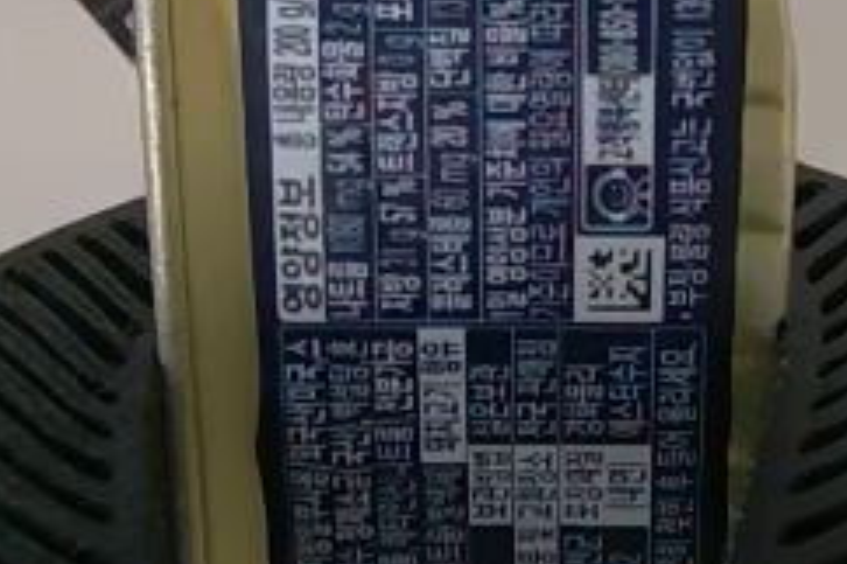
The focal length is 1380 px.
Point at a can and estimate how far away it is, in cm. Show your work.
Position in the image: (467, 57)
Edge pixels: (159, 326), (782, 294)
Size in the image = √((782 − 159)² + (326 − 294)²) = 624 px
Physical size ≈ 4.5 cm
Depth = focal length × physical size / size in the image = 1380 × 4.5 / 624 = 10.0 cm
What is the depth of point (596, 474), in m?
0.102
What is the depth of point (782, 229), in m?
0.100
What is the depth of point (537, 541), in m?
0.103
